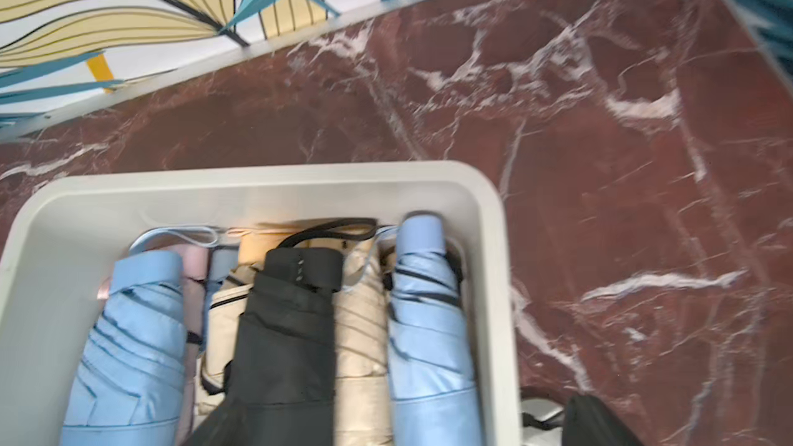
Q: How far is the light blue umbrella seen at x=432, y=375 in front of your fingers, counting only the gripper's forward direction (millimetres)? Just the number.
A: 90
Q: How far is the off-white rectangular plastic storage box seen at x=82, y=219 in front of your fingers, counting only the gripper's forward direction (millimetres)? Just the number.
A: 131
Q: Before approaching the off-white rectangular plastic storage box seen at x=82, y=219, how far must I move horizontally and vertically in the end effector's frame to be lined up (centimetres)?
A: left 17.8; down 3.4
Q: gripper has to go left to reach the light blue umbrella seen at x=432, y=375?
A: No
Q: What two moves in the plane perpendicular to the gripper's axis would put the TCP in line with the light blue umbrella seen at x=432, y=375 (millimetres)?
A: right 12; down 97
